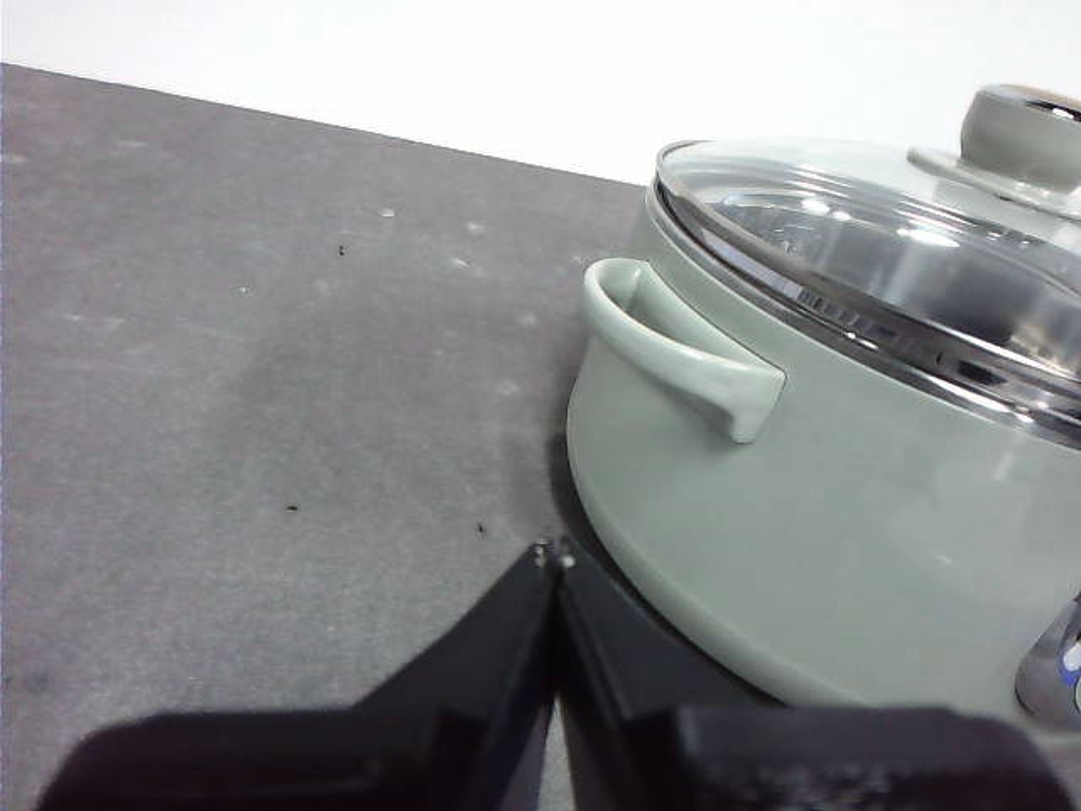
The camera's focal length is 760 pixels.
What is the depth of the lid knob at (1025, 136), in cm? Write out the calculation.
Real size ≈ 3.0 cm
Edges: (1015, 179), (1038, 89)
Size in pixels = √((1038 − 1015)² + (179 − 89)²) = 93 px
Depth = focal length × real size / size in pixels = 760 × 3.0 / 93 = 24.5 cm
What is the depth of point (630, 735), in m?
0.069
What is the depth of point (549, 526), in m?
0.322
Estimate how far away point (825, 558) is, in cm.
22.8
